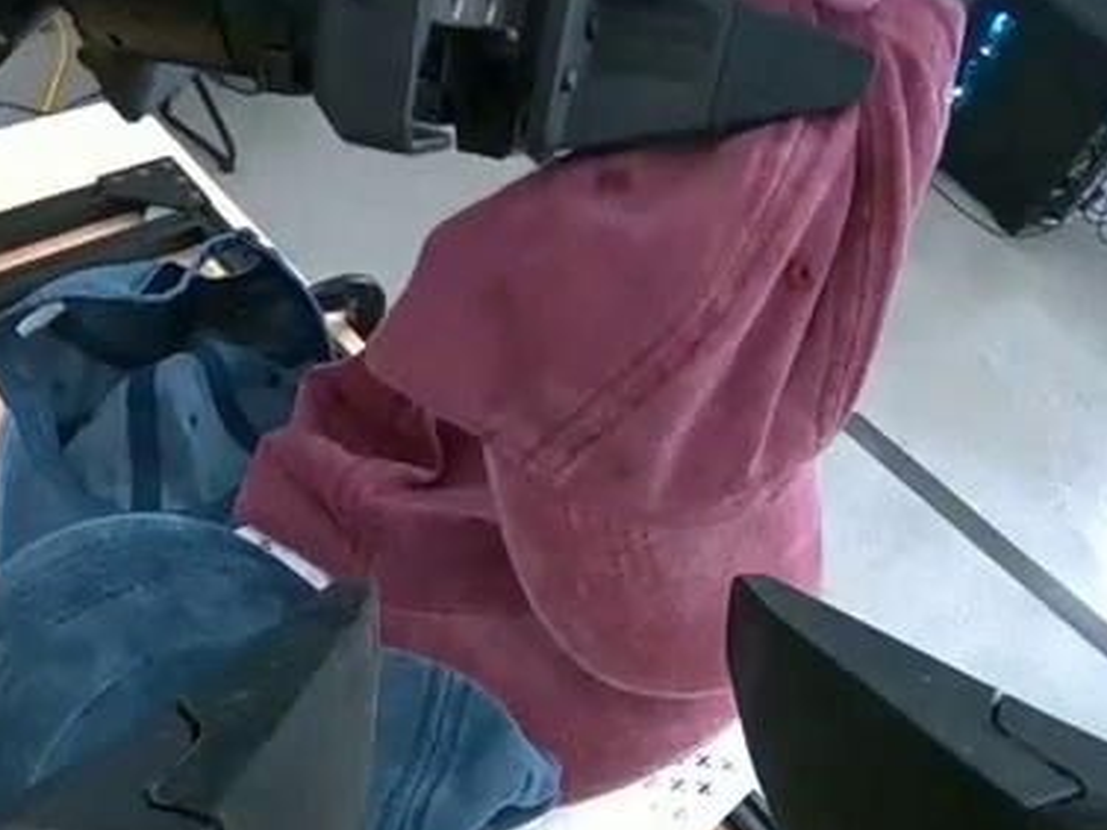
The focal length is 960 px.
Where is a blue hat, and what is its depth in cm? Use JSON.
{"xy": [148, 360], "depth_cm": 60.8}
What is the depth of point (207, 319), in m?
0.61
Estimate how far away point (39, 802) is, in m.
0.06
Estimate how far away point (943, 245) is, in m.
2.39
